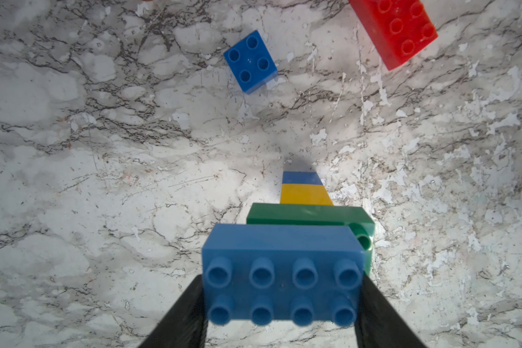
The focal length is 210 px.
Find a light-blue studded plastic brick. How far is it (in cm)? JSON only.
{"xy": [281, 272], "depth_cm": 7.1}
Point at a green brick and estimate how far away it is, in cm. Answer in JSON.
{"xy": [364, 222], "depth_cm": 9.9}
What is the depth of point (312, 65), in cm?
18.1
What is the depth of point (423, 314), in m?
0.222
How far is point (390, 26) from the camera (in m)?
0.150
